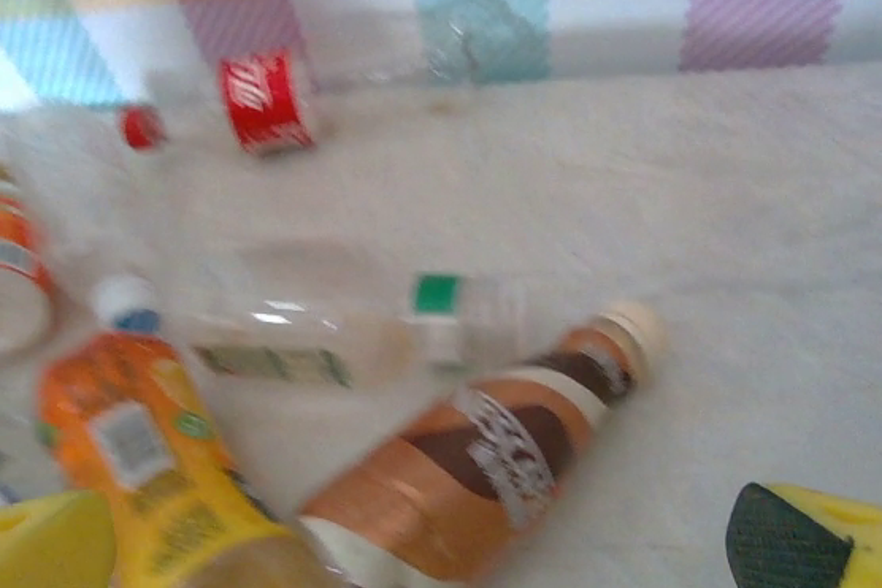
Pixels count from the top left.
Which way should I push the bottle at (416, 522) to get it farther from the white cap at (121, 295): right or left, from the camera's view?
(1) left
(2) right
2
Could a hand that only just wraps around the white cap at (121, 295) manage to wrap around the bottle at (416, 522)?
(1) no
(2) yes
1
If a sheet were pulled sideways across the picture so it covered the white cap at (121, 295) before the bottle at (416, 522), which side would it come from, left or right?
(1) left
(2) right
1
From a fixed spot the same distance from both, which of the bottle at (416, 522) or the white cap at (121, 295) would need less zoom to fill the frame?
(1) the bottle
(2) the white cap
1
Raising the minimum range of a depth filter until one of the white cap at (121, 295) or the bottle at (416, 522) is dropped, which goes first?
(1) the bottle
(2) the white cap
1
